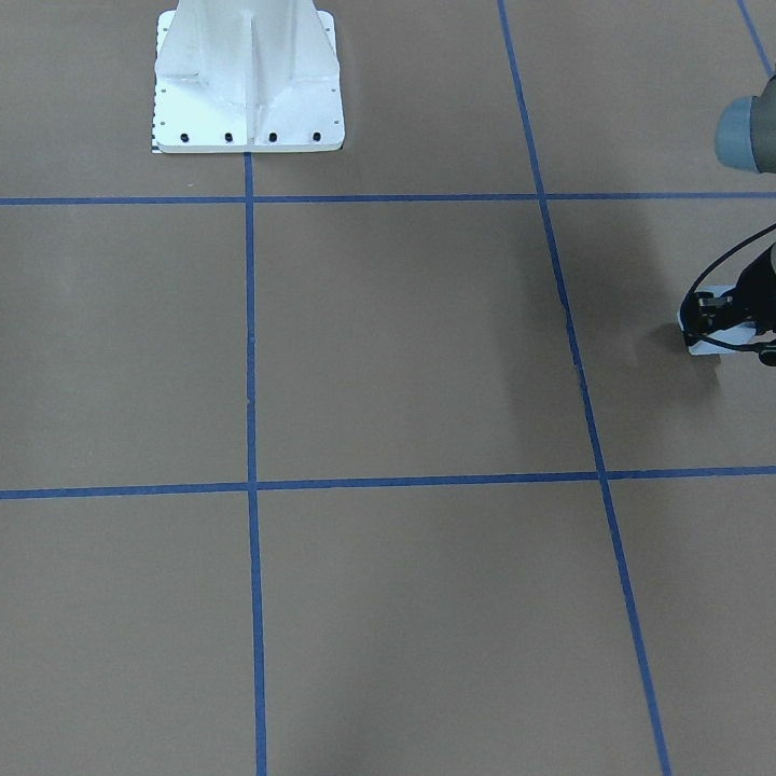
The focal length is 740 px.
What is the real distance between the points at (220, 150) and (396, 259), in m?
0.287
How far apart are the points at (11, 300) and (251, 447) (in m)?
0.356
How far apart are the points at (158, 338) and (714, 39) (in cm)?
100.1
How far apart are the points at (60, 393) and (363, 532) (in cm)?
38.6
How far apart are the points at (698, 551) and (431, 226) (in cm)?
51.1
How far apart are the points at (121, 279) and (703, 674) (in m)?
0.797
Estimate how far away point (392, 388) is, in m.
0.892
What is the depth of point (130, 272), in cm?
94.1
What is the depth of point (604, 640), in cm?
78.1
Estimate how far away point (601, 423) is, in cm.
88.7
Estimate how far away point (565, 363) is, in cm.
92.2
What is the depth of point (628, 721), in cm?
74.8
